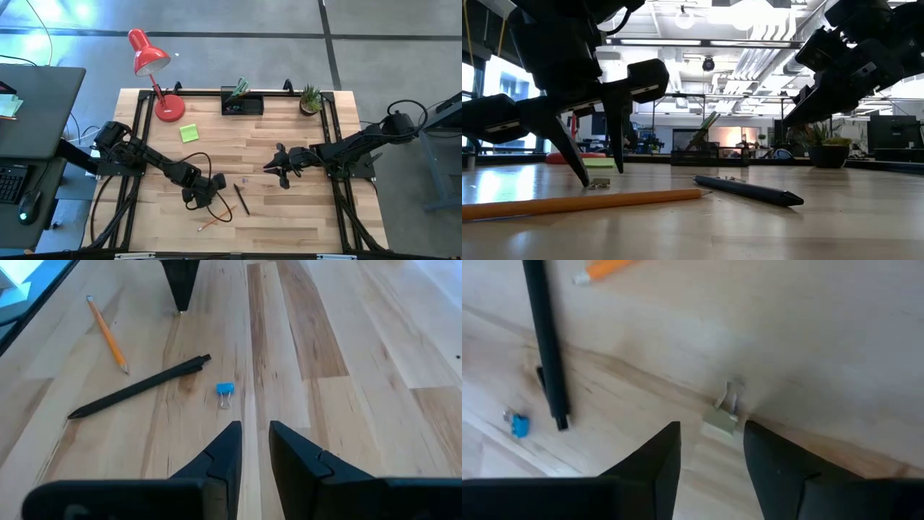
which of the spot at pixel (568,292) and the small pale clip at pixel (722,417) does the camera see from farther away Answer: The spot at pixel (568,292)
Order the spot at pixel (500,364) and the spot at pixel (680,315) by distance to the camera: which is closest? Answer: The spot at pixel (680,315)
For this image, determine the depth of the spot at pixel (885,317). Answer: Around 8.7 cm
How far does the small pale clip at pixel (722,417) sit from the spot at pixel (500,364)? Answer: Around 17.0 cm
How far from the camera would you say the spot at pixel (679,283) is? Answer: Around 11.4 cm
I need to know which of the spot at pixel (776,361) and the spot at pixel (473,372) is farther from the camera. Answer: The spot at pixel (473,372)
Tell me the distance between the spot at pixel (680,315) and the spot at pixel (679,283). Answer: Around 1.5 cm
